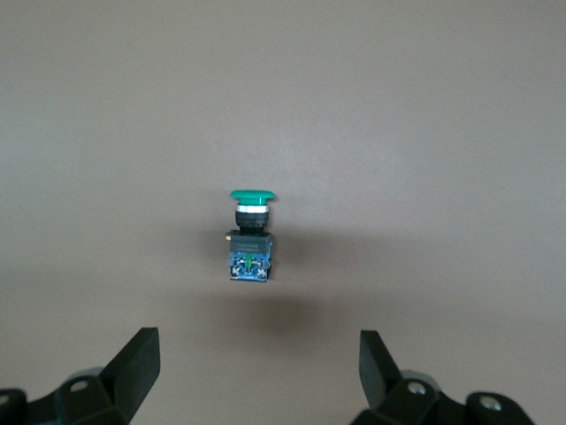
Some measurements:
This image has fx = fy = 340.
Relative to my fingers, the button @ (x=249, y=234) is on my left.
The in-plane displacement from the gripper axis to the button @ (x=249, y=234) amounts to 2 centimeters left and 3 centimeters up.
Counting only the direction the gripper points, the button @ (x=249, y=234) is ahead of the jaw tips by 13 centimeters.
